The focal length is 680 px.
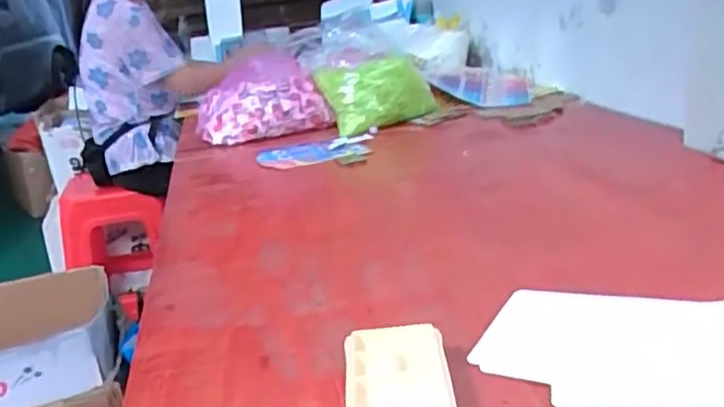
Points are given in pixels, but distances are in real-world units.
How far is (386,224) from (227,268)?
0.712ft

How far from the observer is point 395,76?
1.494m

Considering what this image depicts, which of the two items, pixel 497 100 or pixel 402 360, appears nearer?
pixel 402 360

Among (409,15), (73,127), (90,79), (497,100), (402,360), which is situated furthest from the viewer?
(409,15)

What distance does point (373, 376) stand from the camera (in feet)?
1.663

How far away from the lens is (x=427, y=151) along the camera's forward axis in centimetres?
122.3

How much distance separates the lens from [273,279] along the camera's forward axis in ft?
2.702

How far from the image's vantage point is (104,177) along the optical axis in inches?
81.82

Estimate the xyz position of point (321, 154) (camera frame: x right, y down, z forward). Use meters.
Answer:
(-0.080, -0.095, 1.320)

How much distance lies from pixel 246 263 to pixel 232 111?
2.344 feet

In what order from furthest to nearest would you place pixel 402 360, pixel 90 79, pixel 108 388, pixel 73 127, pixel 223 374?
pixel 73 127
pixel 90 79
pixel 108 388
pixel 223 374
pixel 402 360

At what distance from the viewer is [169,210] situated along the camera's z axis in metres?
1.186

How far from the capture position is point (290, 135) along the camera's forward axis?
1.592 meters

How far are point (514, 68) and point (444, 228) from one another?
1.353 m

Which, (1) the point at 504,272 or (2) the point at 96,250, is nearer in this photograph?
(1) the point at 504,272

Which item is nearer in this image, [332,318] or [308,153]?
[332,318]

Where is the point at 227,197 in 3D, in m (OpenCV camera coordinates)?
(-0.227, -0.011, 1.146)

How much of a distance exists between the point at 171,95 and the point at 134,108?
0.418 feet

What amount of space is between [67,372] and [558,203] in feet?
3.167

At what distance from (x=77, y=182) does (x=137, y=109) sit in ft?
1.523

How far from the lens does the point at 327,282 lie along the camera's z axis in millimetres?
760

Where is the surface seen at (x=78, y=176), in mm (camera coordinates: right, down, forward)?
(-943, -90, 2243)

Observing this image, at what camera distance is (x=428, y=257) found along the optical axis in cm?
77.3
